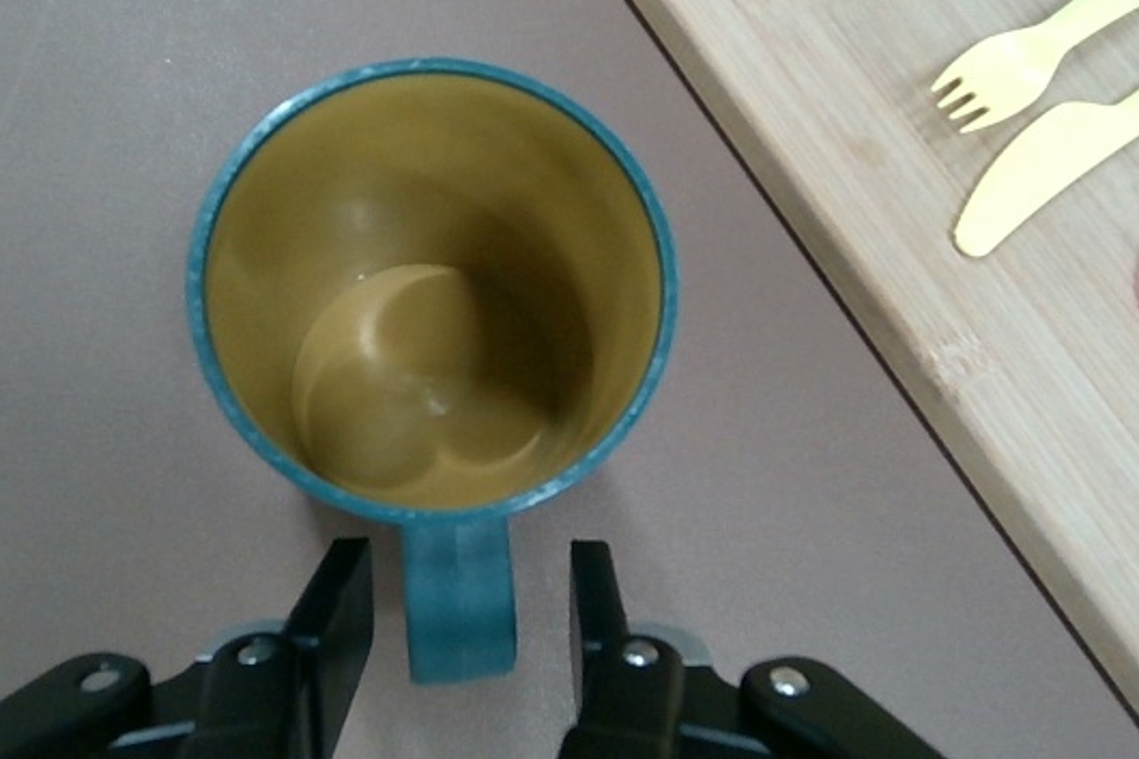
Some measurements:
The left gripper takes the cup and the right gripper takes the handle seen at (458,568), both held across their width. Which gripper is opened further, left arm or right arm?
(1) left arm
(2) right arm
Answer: 1
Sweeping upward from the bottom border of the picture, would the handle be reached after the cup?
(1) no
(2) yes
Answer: 1
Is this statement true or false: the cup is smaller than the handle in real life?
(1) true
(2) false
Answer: 2
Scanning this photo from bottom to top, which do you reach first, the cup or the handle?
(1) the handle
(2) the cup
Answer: 1
